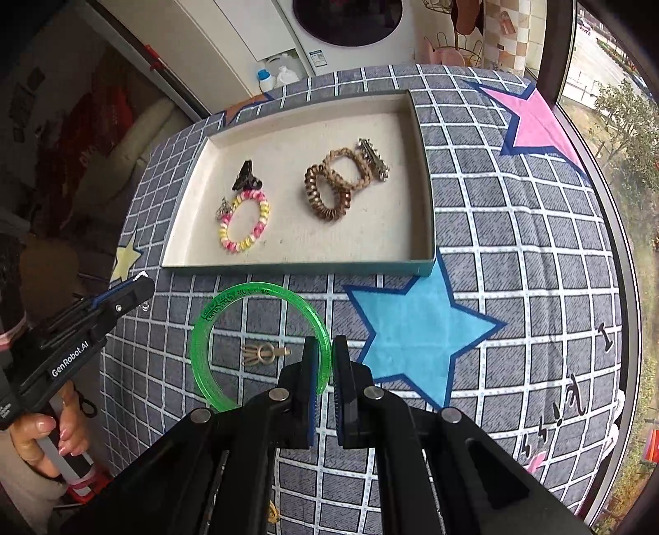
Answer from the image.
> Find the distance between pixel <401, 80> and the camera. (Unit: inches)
10.3 inches
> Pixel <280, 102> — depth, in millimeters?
322 millimeters
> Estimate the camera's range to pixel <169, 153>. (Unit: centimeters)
40.6 centimeters
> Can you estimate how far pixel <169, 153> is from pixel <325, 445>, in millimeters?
562 millimeters
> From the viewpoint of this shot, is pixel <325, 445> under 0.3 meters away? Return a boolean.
true
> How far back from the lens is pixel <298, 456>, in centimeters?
18.9 centimeters
